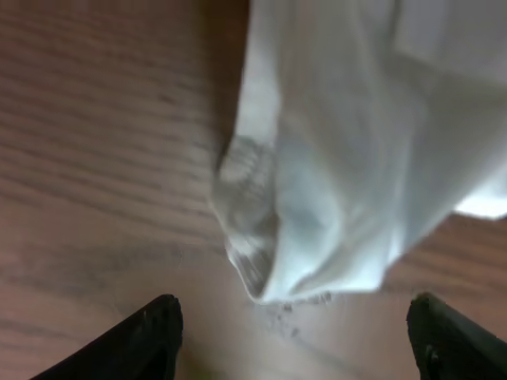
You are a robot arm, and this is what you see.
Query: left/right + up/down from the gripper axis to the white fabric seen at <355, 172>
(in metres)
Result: 0.017 m to the right and 0.036 m up.
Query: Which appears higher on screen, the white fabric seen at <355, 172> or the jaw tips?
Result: The white fabric seen at <355, 172>.
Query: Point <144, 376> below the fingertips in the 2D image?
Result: Yes.
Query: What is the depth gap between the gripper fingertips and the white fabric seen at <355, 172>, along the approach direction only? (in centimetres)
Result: Approximately 1.3 cm.
